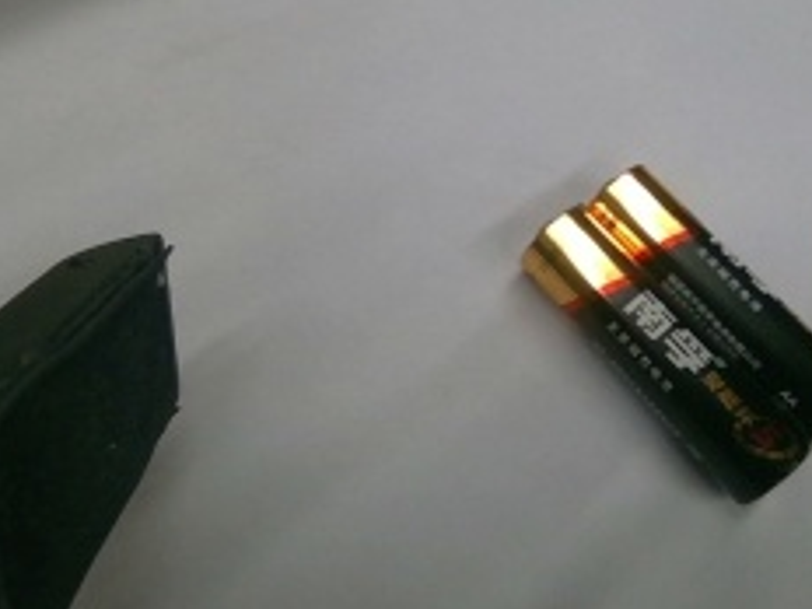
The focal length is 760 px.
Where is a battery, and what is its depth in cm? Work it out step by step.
Position in the image: (719, 414)
Opposite edges: (539, 234), (781, 477)
Apparent size = sqrt((781 - 539)^2 + (477 - 234)^2) = 343 px
True size ≈ 4.9 cm
Distance from the camera = focal length * true size / apparent size = 760 * 4.9 / 343 = 10.9 cm
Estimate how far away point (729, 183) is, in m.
0.141
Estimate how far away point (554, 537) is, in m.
0.106
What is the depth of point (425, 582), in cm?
10.1
